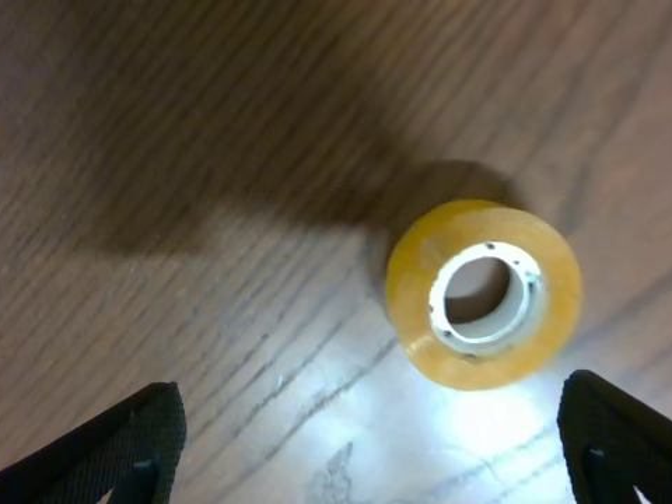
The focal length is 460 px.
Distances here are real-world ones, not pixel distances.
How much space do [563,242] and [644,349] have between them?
6.5 cm

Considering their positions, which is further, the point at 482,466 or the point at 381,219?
the point at 482,466

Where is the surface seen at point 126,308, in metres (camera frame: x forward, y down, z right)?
(0.141, 0.017, -0.063)

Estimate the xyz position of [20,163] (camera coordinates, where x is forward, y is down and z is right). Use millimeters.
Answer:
(130, -25, -88)

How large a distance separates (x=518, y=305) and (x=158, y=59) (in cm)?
12.4

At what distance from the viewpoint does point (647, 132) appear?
13.5 centimetres

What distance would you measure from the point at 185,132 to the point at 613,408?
12.2 cm

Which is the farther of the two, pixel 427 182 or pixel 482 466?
pixel 482 466

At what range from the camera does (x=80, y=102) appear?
0.417 ft

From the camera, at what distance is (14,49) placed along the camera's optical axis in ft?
0.406

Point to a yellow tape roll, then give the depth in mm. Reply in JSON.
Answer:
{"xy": [485, 293], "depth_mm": 144}

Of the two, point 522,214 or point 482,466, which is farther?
point 482,466

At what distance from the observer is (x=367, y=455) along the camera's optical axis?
15.7 cm

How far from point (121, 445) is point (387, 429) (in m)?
0.100

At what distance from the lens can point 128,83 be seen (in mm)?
126

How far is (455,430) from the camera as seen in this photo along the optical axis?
0.156m

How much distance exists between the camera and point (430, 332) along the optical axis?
12.8cm

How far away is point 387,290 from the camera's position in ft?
0.446
